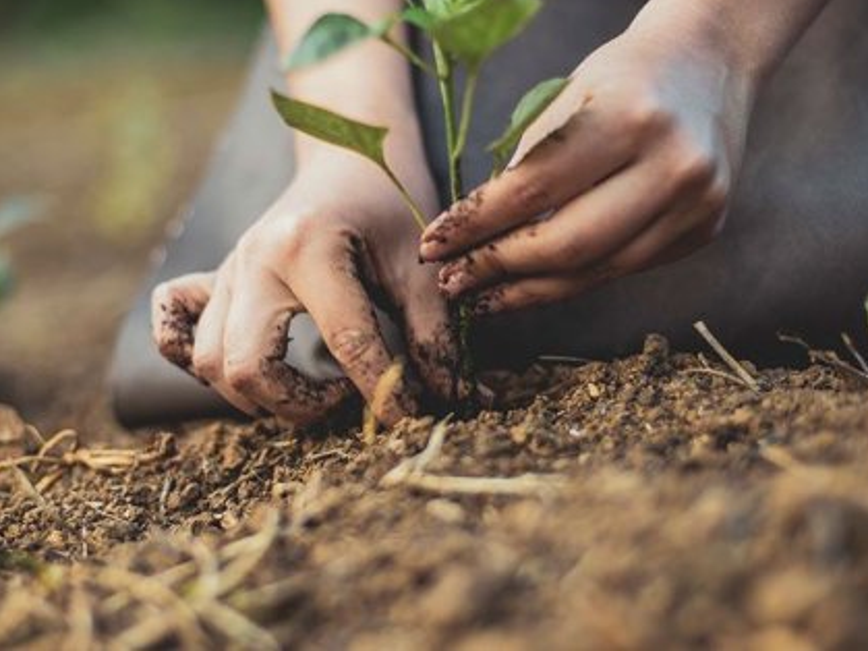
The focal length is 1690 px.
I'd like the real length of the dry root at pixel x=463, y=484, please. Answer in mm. 54
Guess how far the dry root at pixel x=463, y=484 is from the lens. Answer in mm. 520
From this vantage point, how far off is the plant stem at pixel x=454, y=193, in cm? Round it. 58
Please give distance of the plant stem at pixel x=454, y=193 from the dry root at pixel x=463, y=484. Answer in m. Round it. 0.11
